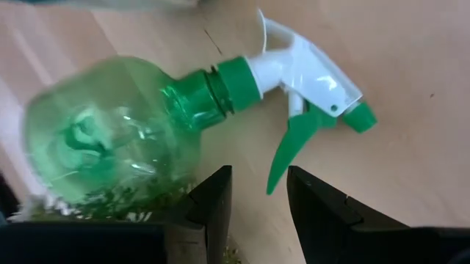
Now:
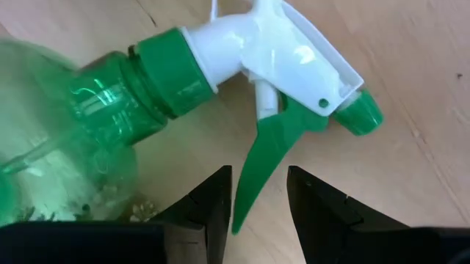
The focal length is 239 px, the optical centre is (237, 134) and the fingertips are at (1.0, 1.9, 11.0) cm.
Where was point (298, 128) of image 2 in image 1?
[316, 123]
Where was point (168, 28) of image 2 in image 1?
[235, 56]
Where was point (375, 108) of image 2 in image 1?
[371, 113]
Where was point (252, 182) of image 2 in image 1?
[281, 163]
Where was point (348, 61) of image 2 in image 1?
[352, 81]
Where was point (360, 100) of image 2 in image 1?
[359, 107]
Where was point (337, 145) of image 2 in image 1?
[343, 140]
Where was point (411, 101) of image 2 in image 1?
[398, 111]
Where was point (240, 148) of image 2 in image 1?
[272, 140]
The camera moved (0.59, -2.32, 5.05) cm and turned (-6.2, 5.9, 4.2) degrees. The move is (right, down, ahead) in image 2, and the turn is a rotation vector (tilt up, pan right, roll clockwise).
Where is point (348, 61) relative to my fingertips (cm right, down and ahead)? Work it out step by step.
In image 1: (352, 81)
Lens distortion: small
Without the rotation = (352, 81) rotated by (6.2, -5.9, -4.2) degrees = (321, 49)
Shift in x = 321 − 348 = -27 px
Pixels from centre = 321 − 237 = 84 px
Depth = (focal length × move right − pixels from centre × move ahead) / shift = (239 × 0.59 − 84 × 5.05) / (-27) = (141.01 − 424.2) / (-27) = -283.19 / (-27) = 10.5 cm
Right of the camera = (x − centre x) × depth / focal length = (348 − 237) × 10.5 / 239 = 4.9 cm
Down from the camera = (y − centre y) × depth / focal length = (61 − 134) × 10.5 / 239 = -3.2 cm
Offset = (right, down, depth) − fingertips = (4.9, -3.2, 10.5) − (1.0, 1.9, 11.0) = (3.9, -5.1, -0.5) cm
If I closed now, would that point be between the fingertips? no
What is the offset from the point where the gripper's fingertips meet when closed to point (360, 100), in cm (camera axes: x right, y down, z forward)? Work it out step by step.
In image 1: (359, 107)
Lens distortion: small
Without the rotation = (359, 107) rotated by (6.2, -5.9, -4.2) degrees = (328, 74)
Shift in x = 328 − 360 = -32 px
Pixels from centre = 328 − 237 = 91 px
Depth = (focal length × move right − pixels from centre × move ahead) / shift = (239 × 0.59 − 91 × 5.05) / (-32) = (141.01 − 459.55) / (-32) = -318.54 / (-32) = 10.0 cm
Right of the camera = (x − centre x) × depth / focal length = (360 − 237) × 10.0 / 239 = 5.1 cm
Down from the camera = (y − centre y) × depth / focal length = (100 − 134) × 10.0 / 239 = -1.4 cm
Offset = (right, down, depth) − fingertips = (5.1, -1.4, 10.0) − (1.0, 1.9, 11.0) = (4.1, -3.3, -1.0) cm
If I closed now, would that point be between the fingertips? no
